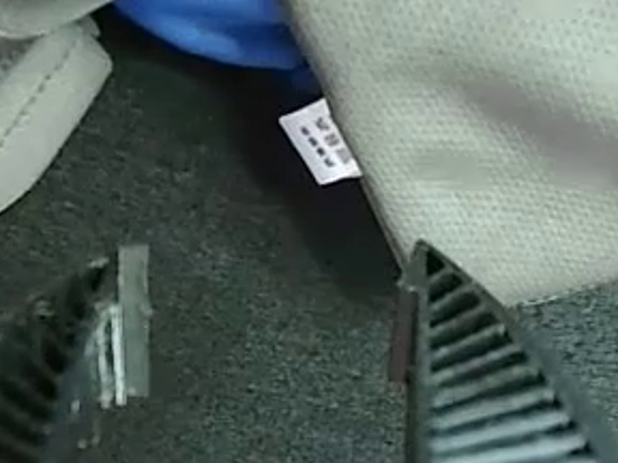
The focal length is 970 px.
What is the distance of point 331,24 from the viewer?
0.492ft

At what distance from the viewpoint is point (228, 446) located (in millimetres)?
203

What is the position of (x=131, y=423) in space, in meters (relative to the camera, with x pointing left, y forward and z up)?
(0.036, 0.200, -0.039)

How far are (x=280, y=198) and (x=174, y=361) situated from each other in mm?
40

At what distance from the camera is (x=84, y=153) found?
17.5 centimetres

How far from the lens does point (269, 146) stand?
0.580 ft

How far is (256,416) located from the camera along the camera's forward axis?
0.20 metres

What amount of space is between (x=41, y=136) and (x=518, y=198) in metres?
0.08

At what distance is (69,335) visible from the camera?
0.12m

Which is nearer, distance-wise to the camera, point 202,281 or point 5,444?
point 5,444

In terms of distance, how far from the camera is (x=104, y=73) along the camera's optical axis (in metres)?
0.17

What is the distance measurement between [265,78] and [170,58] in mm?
17

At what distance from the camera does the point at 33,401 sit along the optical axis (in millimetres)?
102

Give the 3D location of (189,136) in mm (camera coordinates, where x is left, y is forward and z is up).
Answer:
(21, 175, 17)

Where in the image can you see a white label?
(318, 138)

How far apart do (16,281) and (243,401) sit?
51 mm

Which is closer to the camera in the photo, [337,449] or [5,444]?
[5,444]
